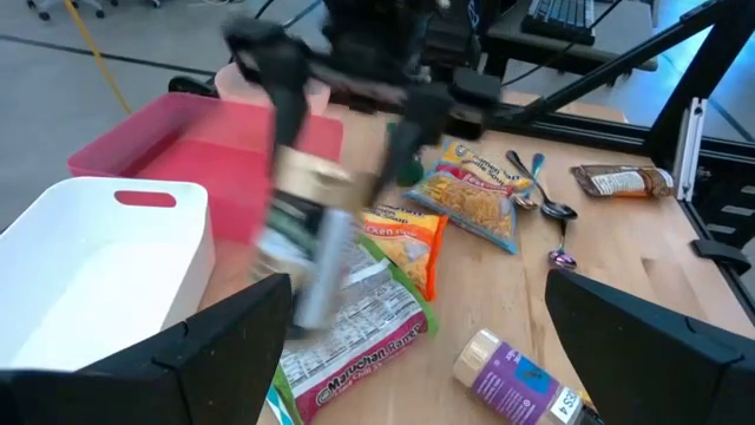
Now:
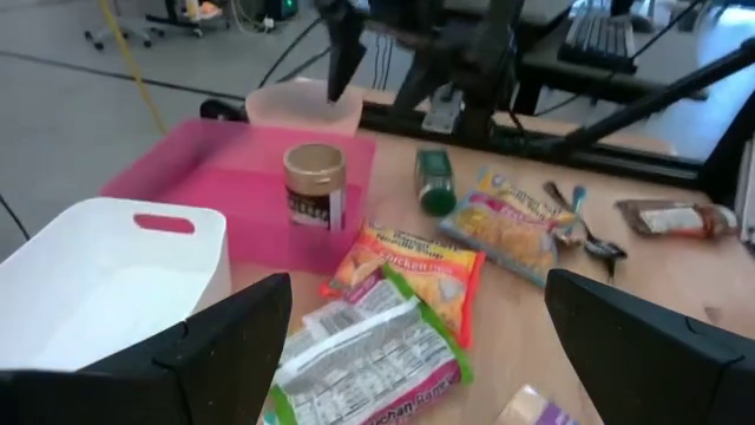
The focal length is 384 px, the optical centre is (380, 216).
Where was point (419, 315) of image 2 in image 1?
[390, 275]
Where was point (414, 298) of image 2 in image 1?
[385, 259]
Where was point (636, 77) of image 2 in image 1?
[593, 47]
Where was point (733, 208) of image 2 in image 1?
[671, 170]
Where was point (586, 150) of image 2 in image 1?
[545, 119]
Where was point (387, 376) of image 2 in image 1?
[362, 327]
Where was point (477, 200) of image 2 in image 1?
[442, 169]
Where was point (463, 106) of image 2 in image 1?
[429, 80]
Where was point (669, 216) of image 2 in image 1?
[616, 179]
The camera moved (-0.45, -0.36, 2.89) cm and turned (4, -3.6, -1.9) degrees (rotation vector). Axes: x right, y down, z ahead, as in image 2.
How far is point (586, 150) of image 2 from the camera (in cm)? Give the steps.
Same point in image 1: (545, 119)
Lens distortion: small
Without the rotation = (545, 119) rotated by (-4, 3.6, 1.9) degrees = (574, 151)
Disparity in x = 574 - 586 = -12 px
Pixels from centre = 574 - 380 = 194 px
Depth = (focal length * move right - pixels from centre * move ahead) / disparity = (384 * (-0.45) - 194 * 2.89) / (-12) = (-172.8 - 560.66) / (-12) = -733.46 / (-12) = 61.1 cm
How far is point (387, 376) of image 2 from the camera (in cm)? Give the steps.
Same point in image 1: (362, 327)
Lens distortion: small
Without the rotation = (362, 327) rotated by (-4, 3.6, 1.9) degrees = (382, 356)
Disparity in y = 356 - 376 = -20 px
Pixels from centre = 356 - 216 = 140 px
Depth = (focal length * move down - pixels from centre * move ahead) / disparity = (384 * (-0.36) - 140 * 2.89) / (-20) = (-138.24 - 404.6) / (-20) = -542.84 / (-20) = 27.1 cm
